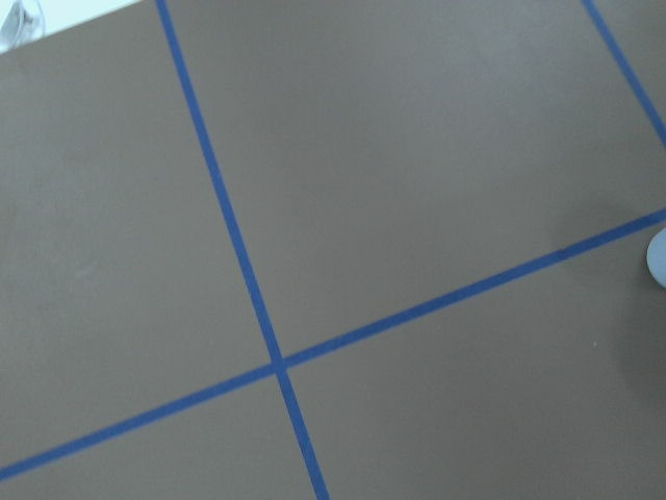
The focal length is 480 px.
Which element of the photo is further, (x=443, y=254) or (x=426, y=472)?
(x=443, y=254)

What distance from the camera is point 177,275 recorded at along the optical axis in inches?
17.40

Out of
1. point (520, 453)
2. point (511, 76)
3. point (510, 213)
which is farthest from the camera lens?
point (511, 76)

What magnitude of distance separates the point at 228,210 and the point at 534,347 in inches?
11.74

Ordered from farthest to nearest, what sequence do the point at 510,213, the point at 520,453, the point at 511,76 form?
the point at 511,76 → the point at 510,213 → the point at 520,453

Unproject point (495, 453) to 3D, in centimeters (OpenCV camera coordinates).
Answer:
(13.4, 16.6, 39.6)

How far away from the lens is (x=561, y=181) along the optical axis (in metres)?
0.442

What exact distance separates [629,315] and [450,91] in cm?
25.8

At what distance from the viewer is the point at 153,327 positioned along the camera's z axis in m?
0.433

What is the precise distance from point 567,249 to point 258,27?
14.54 inches

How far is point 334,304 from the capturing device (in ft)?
1.407

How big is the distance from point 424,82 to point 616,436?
356 millimetres

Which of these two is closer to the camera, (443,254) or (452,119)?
(443,254)

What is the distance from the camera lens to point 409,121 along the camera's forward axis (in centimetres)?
46.3

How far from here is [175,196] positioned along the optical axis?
459 mm

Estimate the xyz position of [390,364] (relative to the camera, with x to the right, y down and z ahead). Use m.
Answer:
(0.050, 0.096, 0.416)

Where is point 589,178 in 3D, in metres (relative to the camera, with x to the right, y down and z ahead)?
(0.235, -0.067, 0.442)

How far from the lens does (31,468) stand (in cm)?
41.2

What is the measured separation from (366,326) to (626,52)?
36.7cm

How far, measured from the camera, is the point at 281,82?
479 millimetres

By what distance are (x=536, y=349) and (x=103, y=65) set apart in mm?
499

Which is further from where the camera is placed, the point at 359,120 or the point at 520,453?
the point at 359,120

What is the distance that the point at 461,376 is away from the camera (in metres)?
0.411
